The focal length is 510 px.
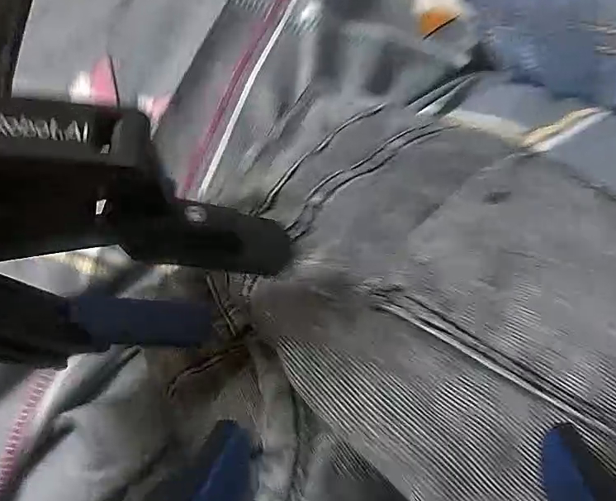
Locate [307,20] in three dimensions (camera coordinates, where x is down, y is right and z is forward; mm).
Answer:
(-165, -5, 340)

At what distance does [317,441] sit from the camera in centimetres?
16.6

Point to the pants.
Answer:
(548, 323)

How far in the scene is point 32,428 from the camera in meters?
0.241

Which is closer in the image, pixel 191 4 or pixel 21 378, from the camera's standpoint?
pixel 21 378

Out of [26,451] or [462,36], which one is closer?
[26,451]

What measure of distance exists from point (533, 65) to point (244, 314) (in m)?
0.300

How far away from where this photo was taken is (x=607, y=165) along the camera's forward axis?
0.285m

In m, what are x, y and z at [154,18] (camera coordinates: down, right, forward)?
(-0.172, -0.120, 0.341)

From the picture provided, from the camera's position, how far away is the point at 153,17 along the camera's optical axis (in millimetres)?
342

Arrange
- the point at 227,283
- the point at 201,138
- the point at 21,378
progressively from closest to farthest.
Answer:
the point at 227,283
the point at 21,378
the point at 201,138

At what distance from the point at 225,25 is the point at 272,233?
24.0 cm

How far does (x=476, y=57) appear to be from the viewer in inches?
15.19

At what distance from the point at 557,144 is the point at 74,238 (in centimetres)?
29.9

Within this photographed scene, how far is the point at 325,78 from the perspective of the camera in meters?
0.340

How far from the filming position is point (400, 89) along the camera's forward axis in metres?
0.362

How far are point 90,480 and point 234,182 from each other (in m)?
0.191

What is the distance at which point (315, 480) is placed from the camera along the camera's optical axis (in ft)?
0.519
